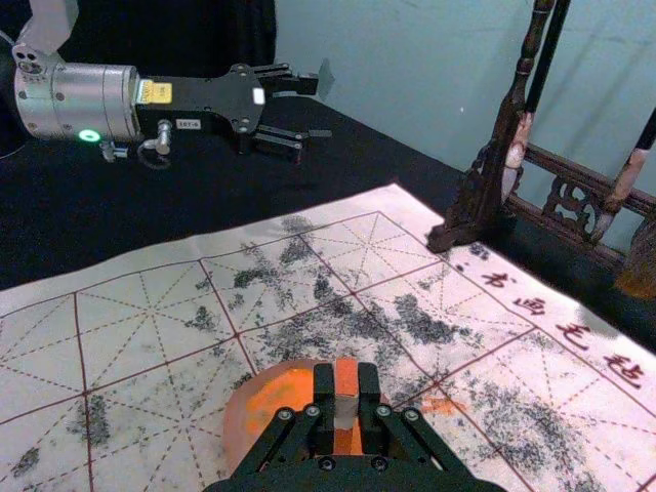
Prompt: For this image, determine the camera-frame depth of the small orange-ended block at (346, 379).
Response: 14.8 centimetres.

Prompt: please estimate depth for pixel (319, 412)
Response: 13.6 centimetres.

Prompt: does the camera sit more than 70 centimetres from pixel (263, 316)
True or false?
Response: False.

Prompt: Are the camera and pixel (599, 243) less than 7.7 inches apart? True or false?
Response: False.

